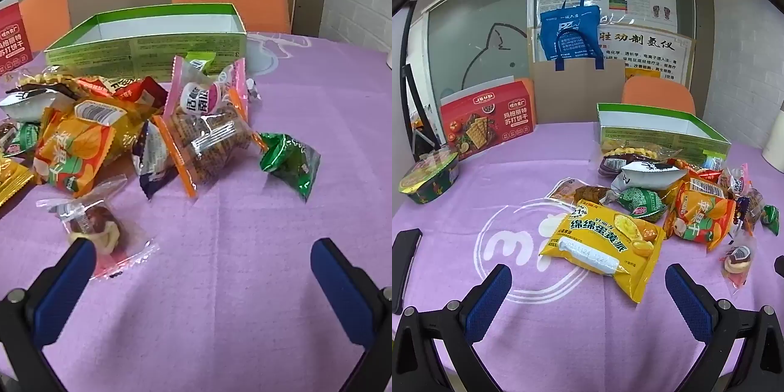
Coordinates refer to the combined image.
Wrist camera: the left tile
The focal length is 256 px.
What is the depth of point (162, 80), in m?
0.321
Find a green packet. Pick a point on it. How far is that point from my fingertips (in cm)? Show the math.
Where the fingertips would meet: at (203, 237), depth ≈ 12.9 cm
Green packet: at (290, 162), depth ≈ 19.0 cm
Forward = object depth − fingertip depth = 19.0 − 12.9 = 6.1 cm
Right of the fingertips ≈ 6.8 cm
Down from the fingertips ≈ -4.0 cm
Distance = √(forward² + right² + down²) = √(6.1² + 6.8² + (-4.0)²) = 10.0 cm
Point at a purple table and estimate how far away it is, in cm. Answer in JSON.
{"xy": [296, 218], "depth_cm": 18.0}
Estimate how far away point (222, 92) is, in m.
0.222
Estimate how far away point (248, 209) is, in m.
0.188
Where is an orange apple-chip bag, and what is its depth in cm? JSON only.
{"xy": [72, 152], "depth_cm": 18.5}
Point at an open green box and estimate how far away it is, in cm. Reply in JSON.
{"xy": [147, 46], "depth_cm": 28.5}
